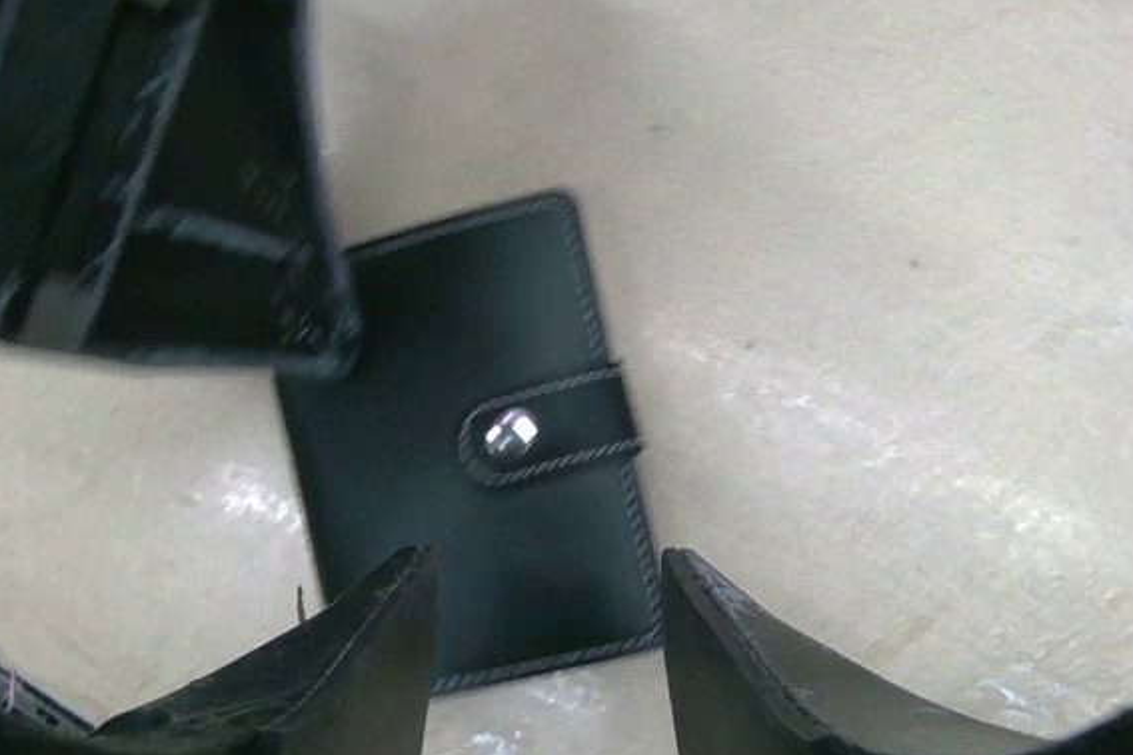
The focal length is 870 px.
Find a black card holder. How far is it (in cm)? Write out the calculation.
Pixel: (494, 512)
Opposite edges: (415, 228), (518, 678)
Size in the image = √((518 - 415)² + (678 - 228)²) = 462 px
Real size ≈ 10.7 cm
Distance from the camera = focal length × real size / size in the image = 870 × 10.7 / 462 = 20.1 cm
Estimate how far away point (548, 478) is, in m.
0.20
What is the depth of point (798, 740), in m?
0.07
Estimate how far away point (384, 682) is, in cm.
10.0
